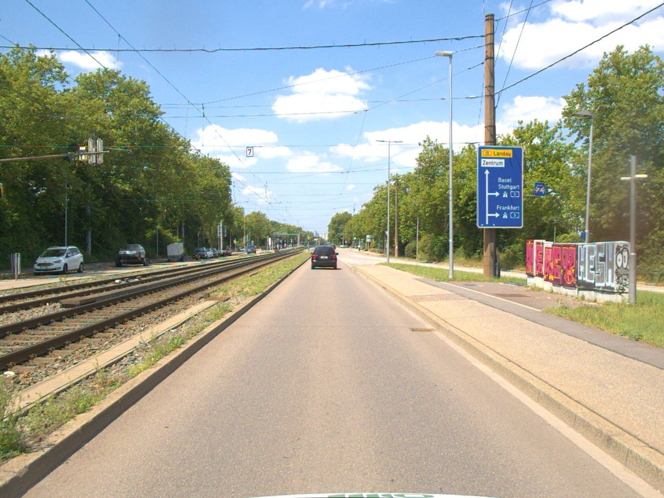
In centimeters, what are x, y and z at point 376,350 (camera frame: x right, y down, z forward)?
(67, 146, 1011)

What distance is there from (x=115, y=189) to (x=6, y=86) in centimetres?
2587

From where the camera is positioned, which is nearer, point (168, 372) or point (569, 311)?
point (168, 372)

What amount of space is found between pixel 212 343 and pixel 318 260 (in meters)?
34.4

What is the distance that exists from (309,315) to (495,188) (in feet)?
54.7

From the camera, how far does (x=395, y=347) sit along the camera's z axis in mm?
10285

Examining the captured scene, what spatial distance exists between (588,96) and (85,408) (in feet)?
141

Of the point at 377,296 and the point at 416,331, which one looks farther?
the point at 377,296

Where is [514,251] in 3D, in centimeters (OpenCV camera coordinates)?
(1656, 25, 6057)

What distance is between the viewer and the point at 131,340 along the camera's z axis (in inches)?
390

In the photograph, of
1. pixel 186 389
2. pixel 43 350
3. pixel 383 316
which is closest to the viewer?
pixel 186 389

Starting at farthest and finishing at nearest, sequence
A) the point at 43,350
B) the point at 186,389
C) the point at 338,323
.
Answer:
the point at 338,323 → the point at 43,350 → the point at 186,389

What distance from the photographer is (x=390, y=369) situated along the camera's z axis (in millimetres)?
8437

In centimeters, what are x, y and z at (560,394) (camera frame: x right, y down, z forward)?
(217, 132, 634)

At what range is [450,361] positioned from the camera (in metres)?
9.02

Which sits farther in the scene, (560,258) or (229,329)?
(560,258)

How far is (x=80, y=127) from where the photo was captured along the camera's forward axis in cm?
5088

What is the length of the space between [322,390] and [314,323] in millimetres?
6054

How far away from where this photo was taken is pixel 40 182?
56.8 meters

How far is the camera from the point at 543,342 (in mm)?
9357

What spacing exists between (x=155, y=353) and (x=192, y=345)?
1.22 meters

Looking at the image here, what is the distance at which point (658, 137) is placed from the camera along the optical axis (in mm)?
40851

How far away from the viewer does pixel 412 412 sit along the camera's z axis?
20.2 feet
